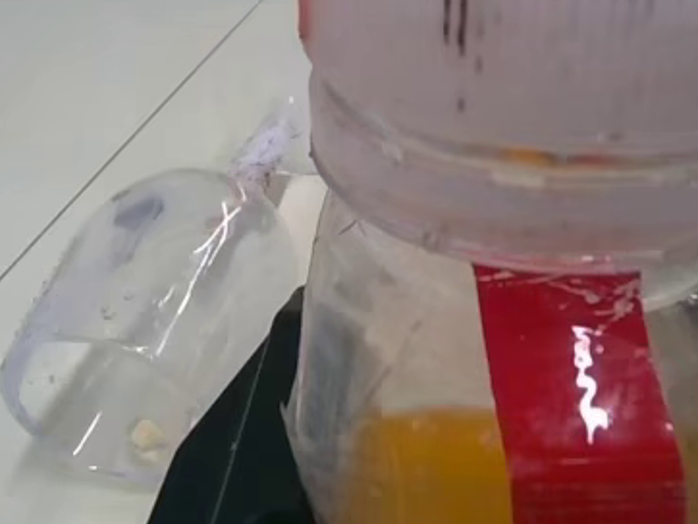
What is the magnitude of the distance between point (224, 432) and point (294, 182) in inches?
11.66

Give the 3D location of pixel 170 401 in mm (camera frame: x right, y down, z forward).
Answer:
(-54, 43, 246)

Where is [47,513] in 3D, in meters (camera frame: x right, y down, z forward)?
(-0.086, 0.072, 0.235)

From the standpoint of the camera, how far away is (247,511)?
6.1 centimetres

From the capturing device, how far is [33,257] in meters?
0.334

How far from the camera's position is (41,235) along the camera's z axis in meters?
0.347

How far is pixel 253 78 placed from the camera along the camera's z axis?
0.458 metres

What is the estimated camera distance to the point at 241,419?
2.70 inches

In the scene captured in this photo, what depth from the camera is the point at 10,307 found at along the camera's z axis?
1.013ft

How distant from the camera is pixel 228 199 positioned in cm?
25.9

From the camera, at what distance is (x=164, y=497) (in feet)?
0.212

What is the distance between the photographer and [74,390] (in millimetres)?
245

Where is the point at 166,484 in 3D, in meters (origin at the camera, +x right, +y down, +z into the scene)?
(-0.015, 0.018, 0.066)
